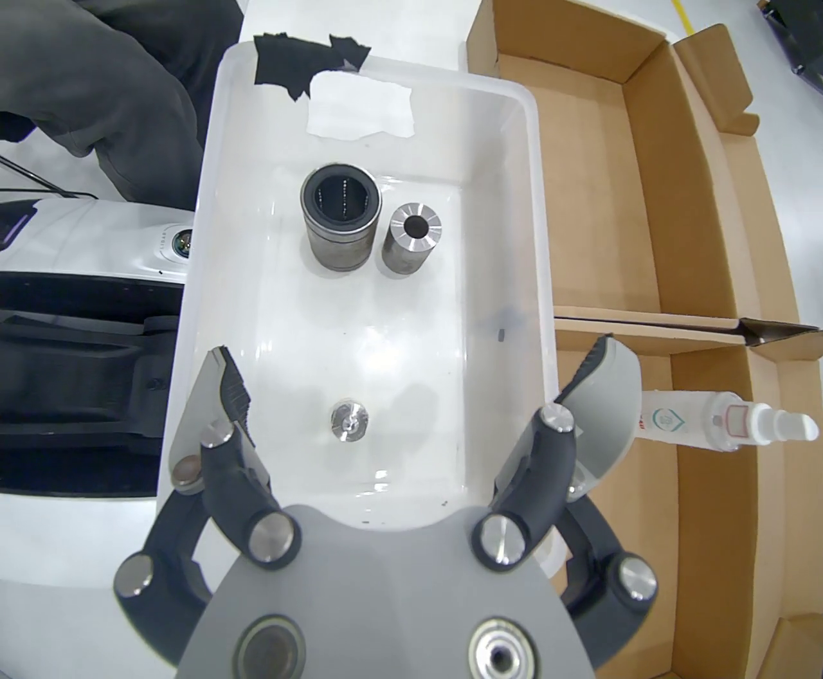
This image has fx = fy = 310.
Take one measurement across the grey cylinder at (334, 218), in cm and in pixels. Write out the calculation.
Physical span ≈ 4.8 cm
Endpoints: (306, 225), (380, 208)
Span in pixels = √((380 - 306)² + (225 - 208)²) = 76 px
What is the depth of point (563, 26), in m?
0.291
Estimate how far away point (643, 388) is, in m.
0.287
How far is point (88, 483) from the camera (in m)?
0.406
